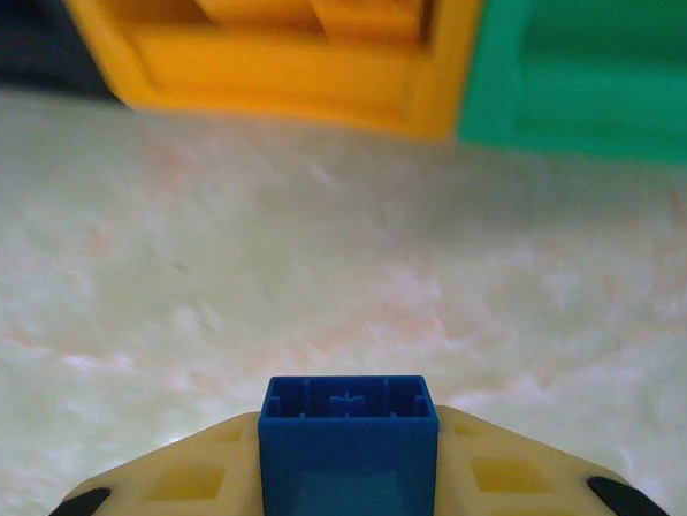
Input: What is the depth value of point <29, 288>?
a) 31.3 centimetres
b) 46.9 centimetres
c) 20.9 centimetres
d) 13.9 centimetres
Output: c
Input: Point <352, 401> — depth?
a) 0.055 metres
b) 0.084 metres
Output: b
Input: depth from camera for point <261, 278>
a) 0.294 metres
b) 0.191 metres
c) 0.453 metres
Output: b
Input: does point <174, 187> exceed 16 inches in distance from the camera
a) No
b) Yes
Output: a
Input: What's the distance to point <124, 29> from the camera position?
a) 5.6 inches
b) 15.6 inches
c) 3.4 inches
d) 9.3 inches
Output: a
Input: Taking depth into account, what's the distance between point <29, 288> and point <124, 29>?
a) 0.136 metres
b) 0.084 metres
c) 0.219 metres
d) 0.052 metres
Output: a
